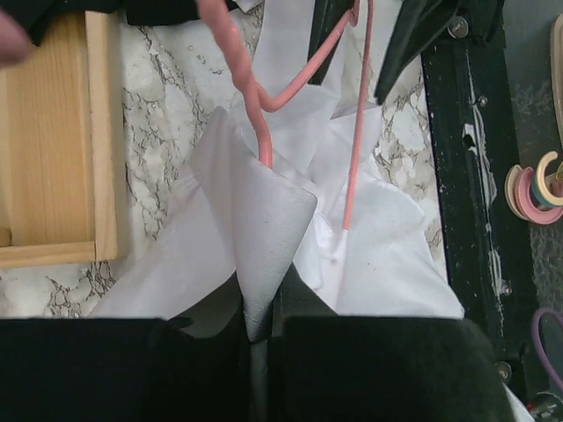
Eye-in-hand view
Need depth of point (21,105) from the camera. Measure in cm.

31.0

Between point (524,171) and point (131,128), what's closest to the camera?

point (131,128)

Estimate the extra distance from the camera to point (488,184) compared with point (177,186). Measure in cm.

9.5

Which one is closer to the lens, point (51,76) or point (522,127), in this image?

point (51,76)

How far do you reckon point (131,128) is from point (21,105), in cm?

9.4

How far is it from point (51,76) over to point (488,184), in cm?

49.5

